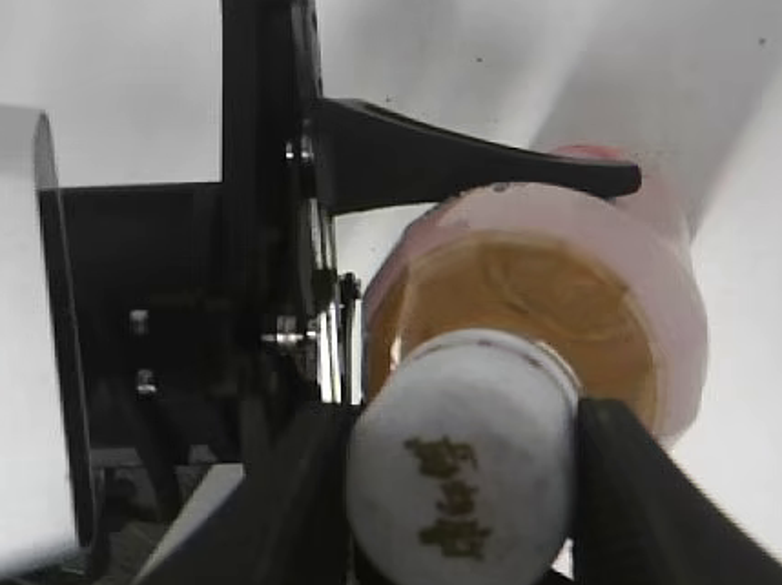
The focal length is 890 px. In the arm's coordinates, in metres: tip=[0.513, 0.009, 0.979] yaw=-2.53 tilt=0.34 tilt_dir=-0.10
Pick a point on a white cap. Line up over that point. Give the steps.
White cap: at (460, 469)
Where the gripper would land: (465, 467)
Offset right in the picture ≈ 0.003 m
Offset up in the picture ≈ 0.006 m
Picture right, in the arm's axes = (cos(yaw), sin(yaw)) = (cos(-2.53), sin(-2.53)) = (-0.819, -0.574)
Picture up, in the arm's axes = (-sin(yaw), cos(yaw)) = (0.574, -0.819)
Move = offset right × picture right + offset up × picture up = 0.003 × (-0.819, -0.574) + 0.006 × (0.574, -0.819) = (0.001, -0.007) m
Goal = tip + move = (0.513, 0.009) + (0.001, -0.007) = (0.514, 0.002) m
Distance to move = √(0.001² + (-0.007)²) = 0.007 m
Lined up before moving (within 0.02 m)? 0.007 < 0.02, so yes
